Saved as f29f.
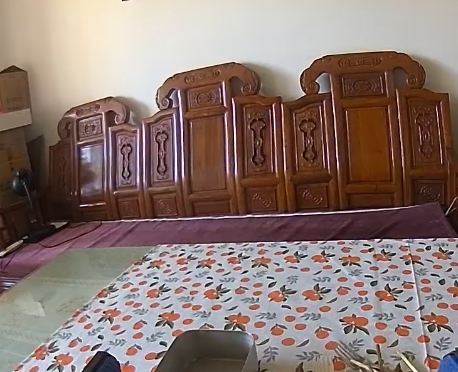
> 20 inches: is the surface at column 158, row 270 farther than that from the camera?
Yes.
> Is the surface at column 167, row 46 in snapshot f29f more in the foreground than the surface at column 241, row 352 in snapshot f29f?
No.
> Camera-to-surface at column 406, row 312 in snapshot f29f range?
22.8 inches.
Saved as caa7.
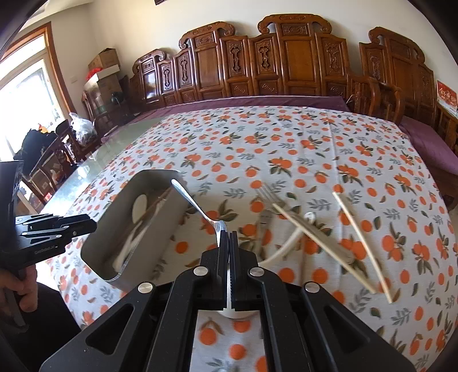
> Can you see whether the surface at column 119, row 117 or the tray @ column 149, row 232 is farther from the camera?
The surface at column 119, row 117.
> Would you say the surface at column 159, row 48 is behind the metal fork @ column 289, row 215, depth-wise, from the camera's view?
Yes.
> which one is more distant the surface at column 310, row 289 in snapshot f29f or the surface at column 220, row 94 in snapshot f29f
The surface at column 220, row 94 in snapshot f29f.
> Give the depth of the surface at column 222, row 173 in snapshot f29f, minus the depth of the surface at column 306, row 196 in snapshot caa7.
58.5 inches.
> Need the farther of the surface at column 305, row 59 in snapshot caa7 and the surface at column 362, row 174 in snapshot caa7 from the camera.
The surface at column 305, row 59 in snapshot caa7.
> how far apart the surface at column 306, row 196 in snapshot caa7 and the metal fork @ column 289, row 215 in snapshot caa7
2.0 inches.
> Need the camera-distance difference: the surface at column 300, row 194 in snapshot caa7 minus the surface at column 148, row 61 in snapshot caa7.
-40.1 inches.
